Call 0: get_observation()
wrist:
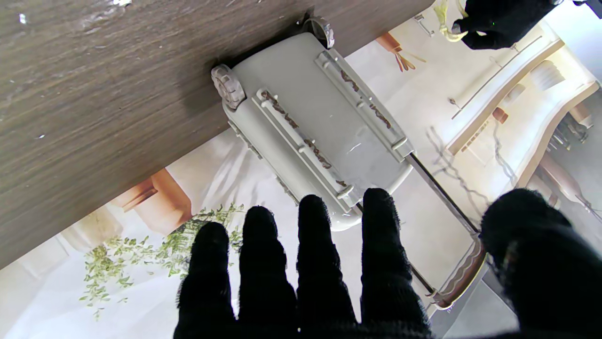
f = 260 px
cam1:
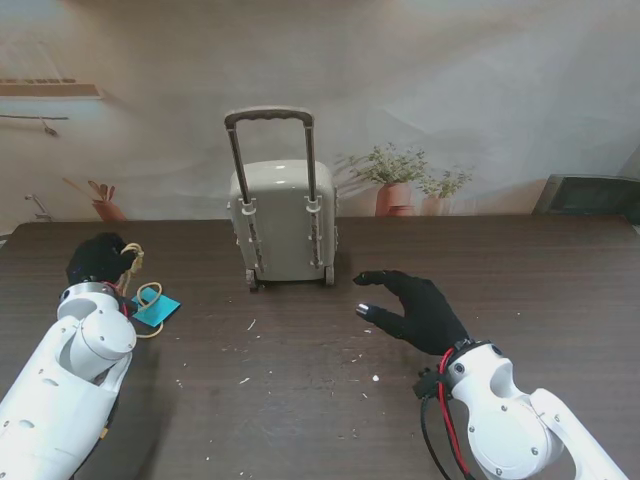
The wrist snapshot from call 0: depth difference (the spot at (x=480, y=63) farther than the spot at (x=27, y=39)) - 59.5 cm
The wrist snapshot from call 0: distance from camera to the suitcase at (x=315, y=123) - 34.1 cm
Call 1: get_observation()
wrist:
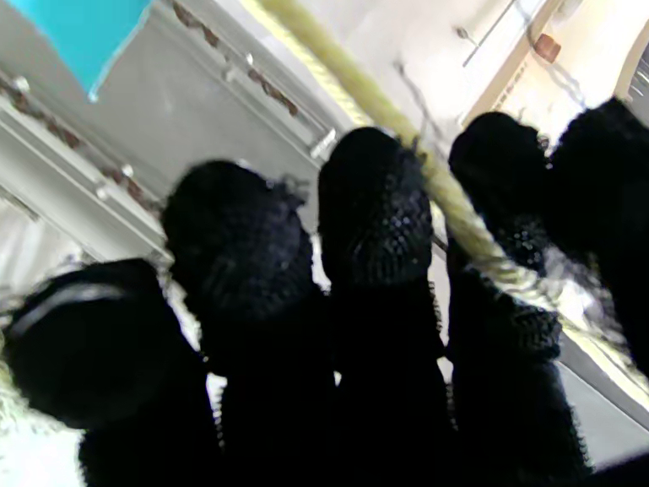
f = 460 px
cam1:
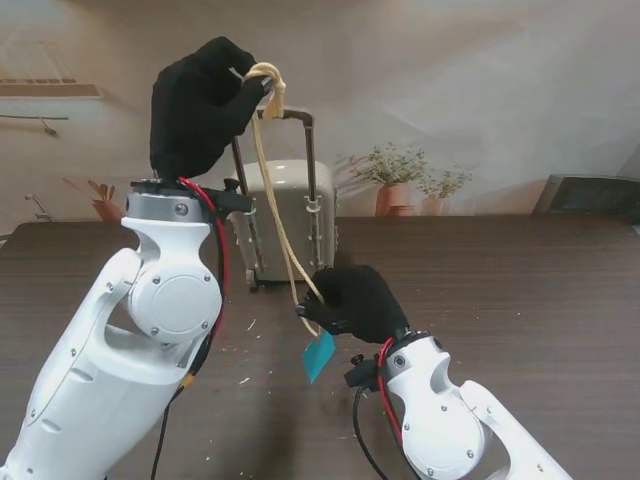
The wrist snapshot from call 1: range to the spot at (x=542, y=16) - 71.8 cm
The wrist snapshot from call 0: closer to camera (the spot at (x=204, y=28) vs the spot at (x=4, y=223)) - the spot at (x=204, y=28)
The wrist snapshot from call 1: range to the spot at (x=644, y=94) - 77.3 cm
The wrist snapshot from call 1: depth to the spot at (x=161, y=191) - 27.8 cm
